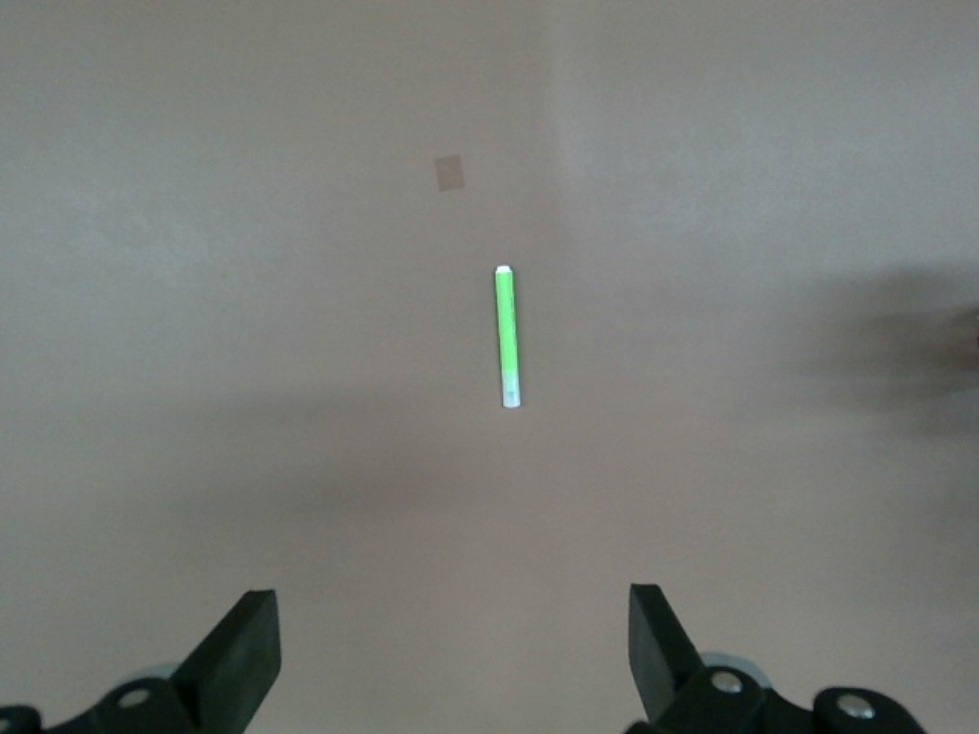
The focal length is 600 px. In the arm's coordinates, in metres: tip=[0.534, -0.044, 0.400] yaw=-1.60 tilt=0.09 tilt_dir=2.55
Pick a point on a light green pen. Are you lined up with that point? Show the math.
Light green pen: at (505, 276)
Where the gripper would land: (504, 368)
Error right in the image ≈ 0.003 m
Error up in the image ≈ 0.087 m
Image right, in the arm's axes = (cos(yaw), sin(yaw)) = (cos(-1.60), sin(-1.60)) = (-0.029, -1.000)
Image up, in the arm's axes = (-sin(yaw), cos(yaw)) = (1.000, -0.029)
Move = error right * image right + error up * image up = 0.003 * (-0.029, -1.000) + 0.087 * (1.000, -0.029) = (0.087, -0.006) m
Target = tip + move = (0.534, -0.044) + (0.087, -0.006) = (0.621, -0.050) m
Distance to move = sqrt(0.087^2 + (-0.006)^2) = 0.087 m
Lined up (within 0.02 m)? 0.087 >= 0.02, so no
